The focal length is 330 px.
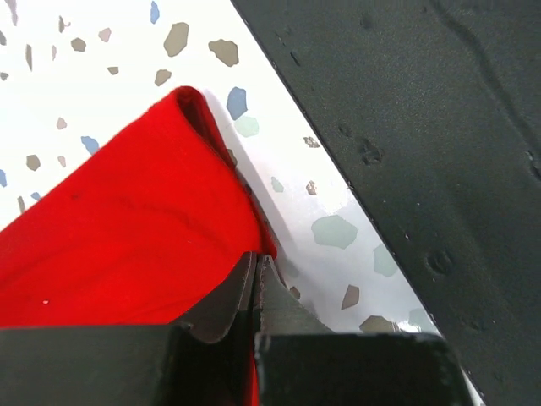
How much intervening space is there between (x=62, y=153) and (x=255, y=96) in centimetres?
14.6

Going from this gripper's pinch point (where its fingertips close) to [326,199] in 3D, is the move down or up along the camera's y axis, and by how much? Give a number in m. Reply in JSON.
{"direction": "up", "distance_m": 0.027}

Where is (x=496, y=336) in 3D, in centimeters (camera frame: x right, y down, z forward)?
(8.8, 5.2, 13.1)

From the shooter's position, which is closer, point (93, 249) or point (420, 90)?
point (420, 90)

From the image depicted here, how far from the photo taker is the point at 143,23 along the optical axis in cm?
17.7

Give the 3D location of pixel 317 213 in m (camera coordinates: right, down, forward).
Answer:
(0.019, 0.004, 0.154)

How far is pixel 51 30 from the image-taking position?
205mm

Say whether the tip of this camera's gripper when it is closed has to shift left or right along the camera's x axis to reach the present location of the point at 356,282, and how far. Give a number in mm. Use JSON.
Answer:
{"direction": "right", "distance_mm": 45}

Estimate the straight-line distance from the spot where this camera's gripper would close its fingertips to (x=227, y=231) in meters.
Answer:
0.047

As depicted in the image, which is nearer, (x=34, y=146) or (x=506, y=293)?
(x=506, y=293)

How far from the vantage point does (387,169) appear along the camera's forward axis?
0.137 meters

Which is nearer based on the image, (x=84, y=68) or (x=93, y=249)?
(x=84, y=68)

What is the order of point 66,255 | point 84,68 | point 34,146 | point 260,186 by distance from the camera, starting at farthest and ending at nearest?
point 66,255 → point 34,146 → point 84,68 → point 260,186

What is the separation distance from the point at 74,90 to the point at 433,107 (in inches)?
8.08

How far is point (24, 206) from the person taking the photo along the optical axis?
240mm

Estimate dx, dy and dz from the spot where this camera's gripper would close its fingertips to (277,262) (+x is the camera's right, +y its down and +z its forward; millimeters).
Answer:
(9, 4, 17)

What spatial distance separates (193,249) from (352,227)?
0.345 ft

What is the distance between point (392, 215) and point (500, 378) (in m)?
0.079

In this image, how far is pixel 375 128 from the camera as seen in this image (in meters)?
0.137

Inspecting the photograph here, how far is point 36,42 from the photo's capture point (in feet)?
0.693

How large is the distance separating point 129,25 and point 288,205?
13.4 centimetres

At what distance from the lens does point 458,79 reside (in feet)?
0.400

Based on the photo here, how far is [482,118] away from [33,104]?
26.3cm

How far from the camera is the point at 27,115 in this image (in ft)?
0.737

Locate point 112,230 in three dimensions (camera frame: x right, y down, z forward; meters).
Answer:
(-0.114, 0.017, 0.229)

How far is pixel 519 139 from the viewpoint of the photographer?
0.384 feet

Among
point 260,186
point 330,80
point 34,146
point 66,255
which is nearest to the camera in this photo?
point 330,80
